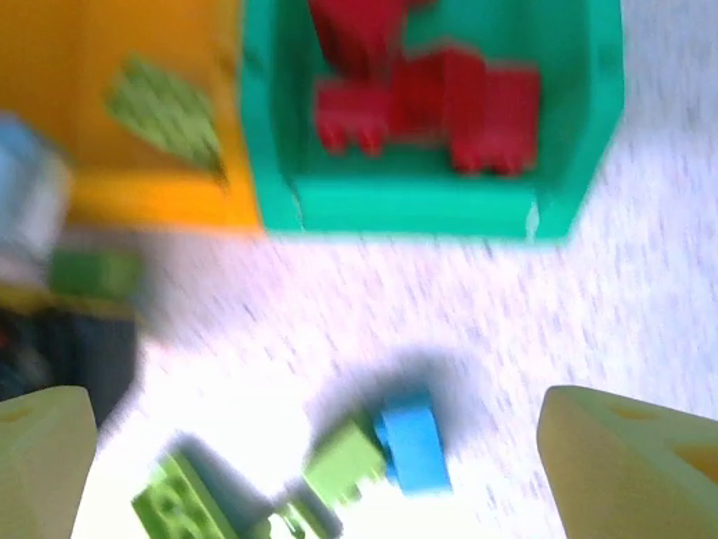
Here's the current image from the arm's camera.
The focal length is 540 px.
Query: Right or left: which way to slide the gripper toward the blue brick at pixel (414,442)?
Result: Right
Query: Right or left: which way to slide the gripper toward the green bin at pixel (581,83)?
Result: Right
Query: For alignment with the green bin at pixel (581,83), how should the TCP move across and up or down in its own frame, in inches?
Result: 3.4 in to the right; 1.3 in up
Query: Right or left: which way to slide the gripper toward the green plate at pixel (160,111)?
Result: Left
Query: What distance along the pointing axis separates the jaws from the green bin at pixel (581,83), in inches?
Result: Approximately 4.2 in
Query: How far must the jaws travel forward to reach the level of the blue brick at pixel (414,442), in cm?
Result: Approximately 8.1 cm
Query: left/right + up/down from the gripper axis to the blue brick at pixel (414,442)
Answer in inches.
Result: 1.6 in to the right; 4.0 in down
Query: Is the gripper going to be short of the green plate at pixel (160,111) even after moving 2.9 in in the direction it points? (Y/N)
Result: Y
